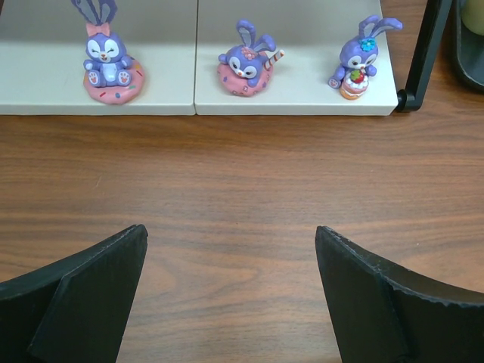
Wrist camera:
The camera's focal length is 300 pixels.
Input: How far ahead of the fingertips, along the approach axis, is the pink-and-white toy @ (115, 75) (m)? Number only.
Output: 0.198
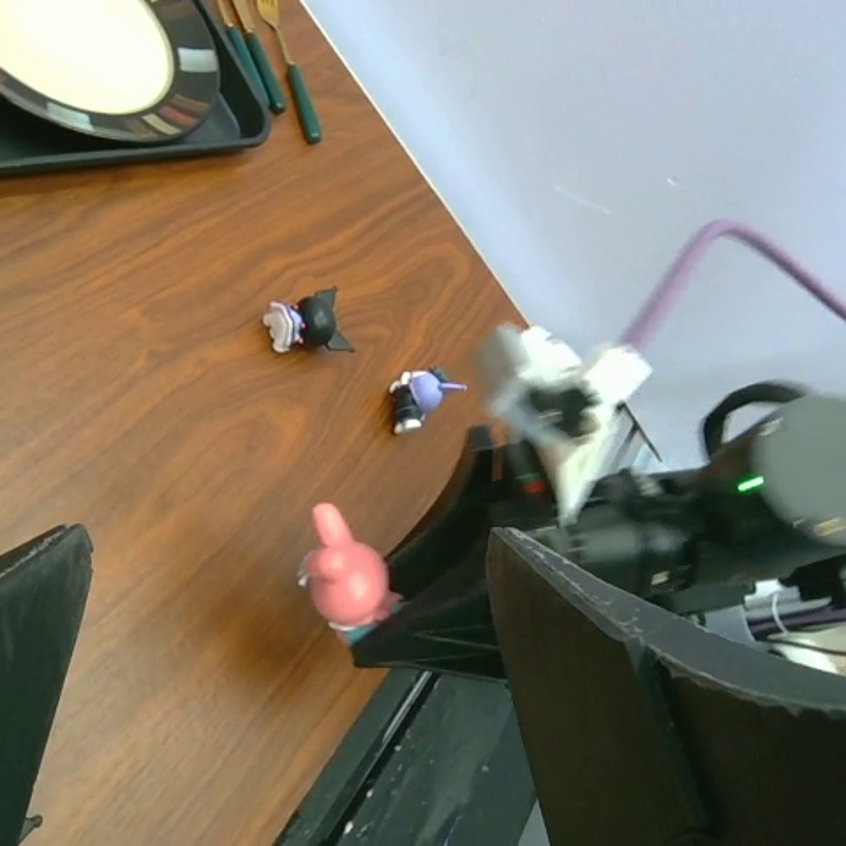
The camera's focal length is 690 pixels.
Input: How far ahead of the fingertips, along the approach axis, is the pink-hooded figurine (m)? Number only.
Output: 0.086
